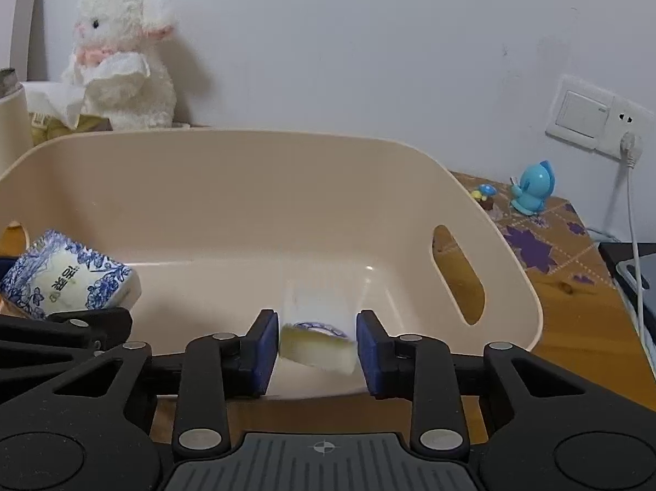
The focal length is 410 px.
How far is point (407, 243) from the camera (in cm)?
31.2
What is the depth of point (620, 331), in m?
0.323
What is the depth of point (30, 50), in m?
0.523
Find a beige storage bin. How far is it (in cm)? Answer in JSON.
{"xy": [226, 223], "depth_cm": 31.8}
